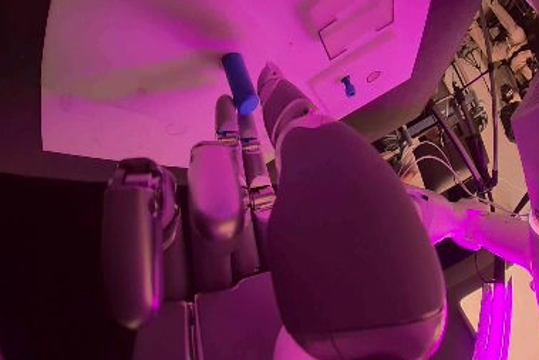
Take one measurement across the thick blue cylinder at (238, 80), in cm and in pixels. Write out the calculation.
Real size ≈ 4.4 cm
Opposite edges: (228, 55), (251, 113)
Size in pixels = √((251 − 228)² + (113 − 55)²) = 62 px
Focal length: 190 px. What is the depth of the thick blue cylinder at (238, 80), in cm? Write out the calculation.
Depth = focal length × real size ÷ size in pixels = 190 × 4.4 ÷ 62 = 13.5 cm
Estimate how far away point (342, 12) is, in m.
0.126
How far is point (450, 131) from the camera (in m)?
0.563
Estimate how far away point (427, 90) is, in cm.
42.1
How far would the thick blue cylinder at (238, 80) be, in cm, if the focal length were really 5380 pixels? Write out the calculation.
Depth = focal length × real size ÷ size in pixels = 5380 × 4.4 ÷ 62 = 381.8 cm
